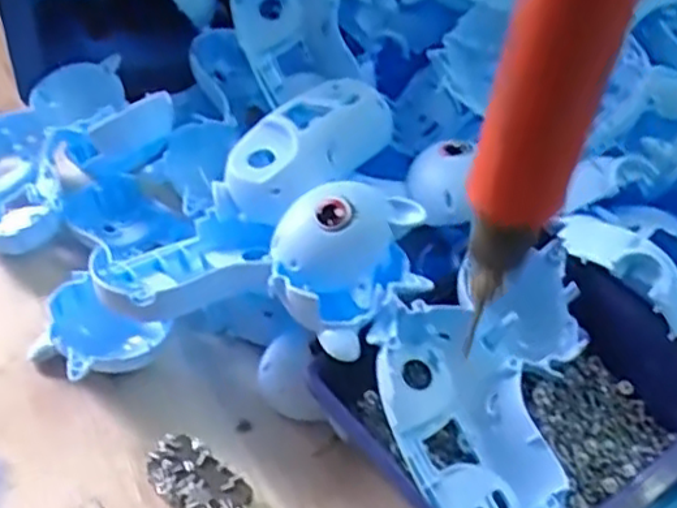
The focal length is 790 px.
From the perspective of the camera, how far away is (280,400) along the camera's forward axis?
16.47 inches

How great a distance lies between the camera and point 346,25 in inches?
21.36

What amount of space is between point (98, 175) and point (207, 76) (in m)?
0.103

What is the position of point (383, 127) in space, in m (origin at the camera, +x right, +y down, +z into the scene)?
(0.027, -0.075, 0.471)

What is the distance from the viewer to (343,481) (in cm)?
40.7

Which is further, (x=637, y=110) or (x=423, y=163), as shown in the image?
(x=423, y=163)

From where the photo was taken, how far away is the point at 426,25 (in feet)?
1.749

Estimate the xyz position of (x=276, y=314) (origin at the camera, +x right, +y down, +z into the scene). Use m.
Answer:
(-0.035, 0.035, 0.451)

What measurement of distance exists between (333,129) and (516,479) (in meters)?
0.213

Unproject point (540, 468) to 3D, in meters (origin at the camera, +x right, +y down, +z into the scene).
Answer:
(0.093, 0.099, 0.365)

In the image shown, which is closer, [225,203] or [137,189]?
[225,203]

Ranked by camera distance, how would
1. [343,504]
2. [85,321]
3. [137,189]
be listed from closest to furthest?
[343,504] < [85,321] < [137,189]

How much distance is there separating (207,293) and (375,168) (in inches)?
5.44

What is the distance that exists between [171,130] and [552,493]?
1.005ft

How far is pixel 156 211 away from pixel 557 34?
0.345m

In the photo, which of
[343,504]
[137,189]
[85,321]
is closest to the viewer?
[343,504]

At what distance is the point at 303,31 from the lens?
53.8cm

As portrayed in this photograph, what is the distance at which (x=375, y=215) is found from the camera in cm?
40.3

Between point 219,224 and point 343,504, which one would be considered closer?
point 343,504

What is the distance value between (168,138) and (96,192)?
0.066 metres

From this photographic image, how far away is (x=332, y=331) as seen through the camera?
37.6cm

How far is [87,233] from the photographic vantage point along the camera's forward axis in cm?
48.3

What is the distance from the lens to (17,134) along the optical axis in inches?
21.25
